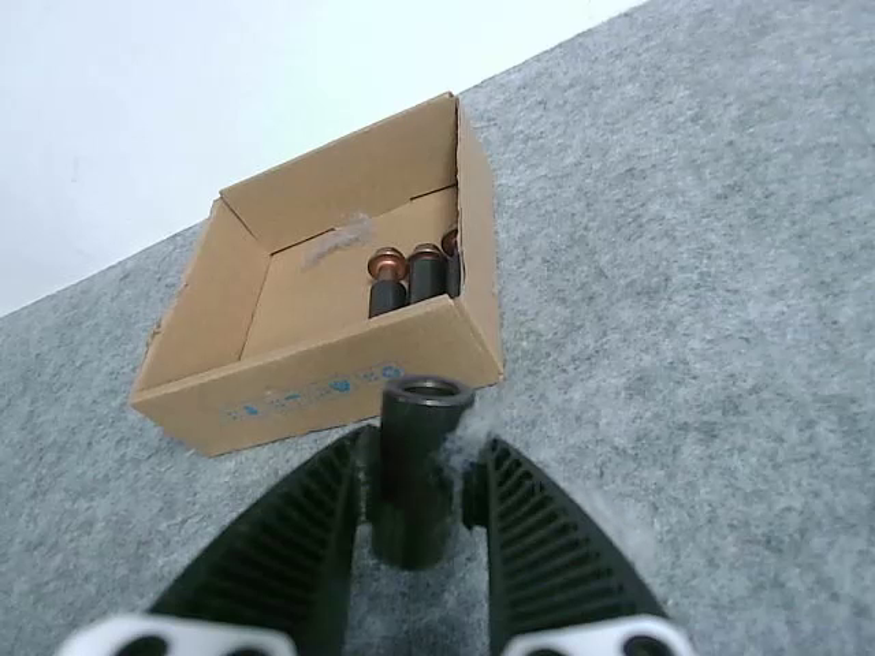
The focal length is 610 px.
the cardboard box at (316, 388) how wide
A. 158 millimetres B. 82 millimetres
A. 158 millimetres
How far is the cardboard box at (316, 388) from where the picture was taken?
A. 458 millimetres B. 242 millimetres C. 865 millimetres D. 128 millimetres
B. 242 millimetres
